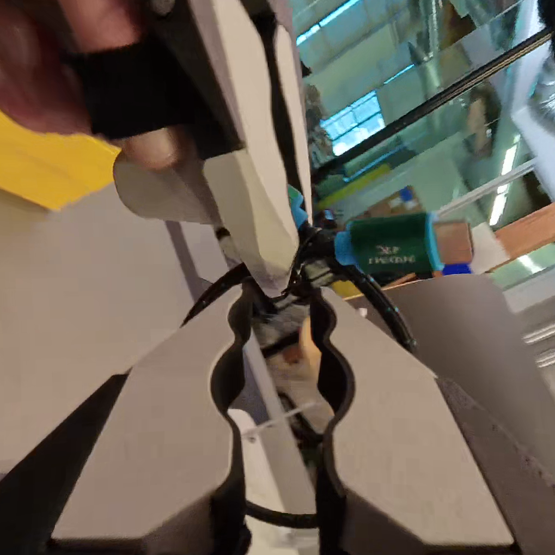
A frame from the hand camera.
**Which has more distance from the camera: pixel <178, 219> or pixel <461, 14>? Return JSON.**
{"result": "pixel <461, 14>"}

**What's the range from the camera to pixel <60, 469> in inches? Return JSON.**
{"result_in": 3}

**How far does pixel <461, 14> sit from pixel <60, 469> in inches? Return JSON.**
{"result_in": 234}

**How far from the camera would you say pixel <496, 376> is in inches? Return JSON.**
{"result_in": 22}

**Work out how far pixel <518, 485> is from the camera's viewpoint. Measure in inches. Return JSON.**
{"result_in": 3}

